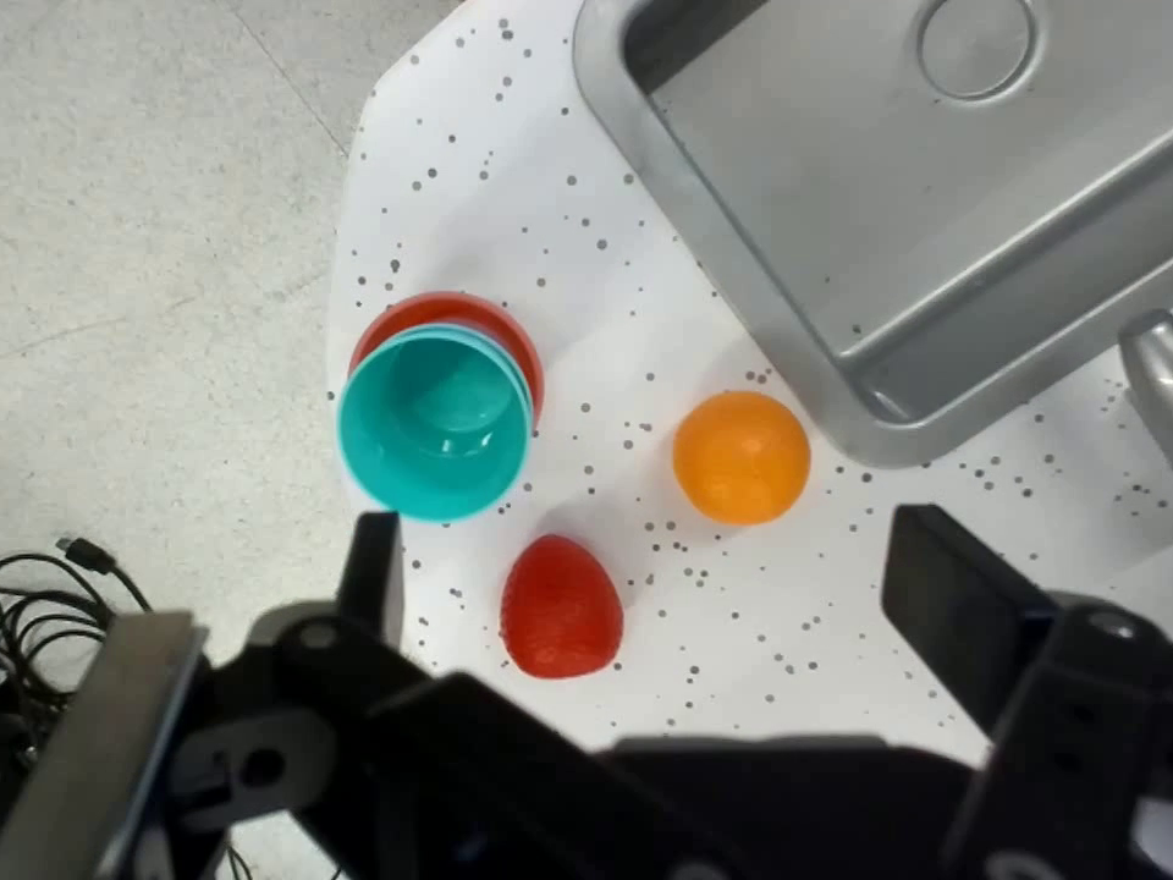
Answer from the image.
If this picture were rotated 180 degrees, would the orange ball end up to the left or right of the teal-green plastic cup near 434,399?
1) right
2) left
2
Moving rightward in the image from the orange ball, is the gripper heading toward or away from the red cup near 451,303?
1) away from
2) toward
1
